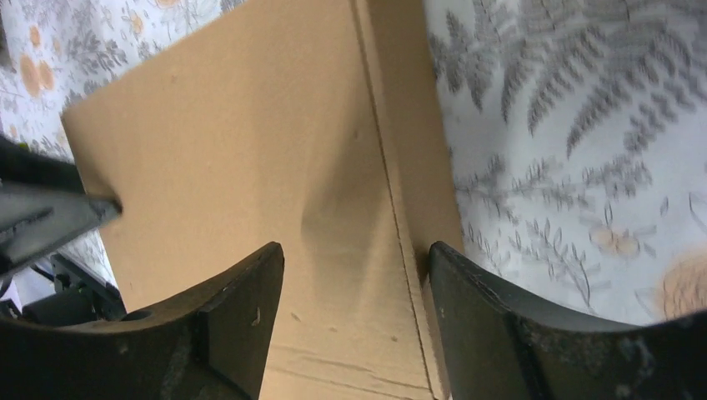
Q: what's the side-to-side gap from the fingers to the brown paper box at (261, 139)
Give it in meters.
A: left 0.042 m
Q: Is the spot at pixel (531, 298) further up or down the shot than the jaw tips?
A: down
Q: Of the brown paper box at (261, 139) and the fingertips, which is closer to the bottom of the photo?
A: the fingertips
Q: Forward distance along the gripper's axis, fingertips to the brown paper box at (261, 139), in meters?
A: approximately 0.044 m
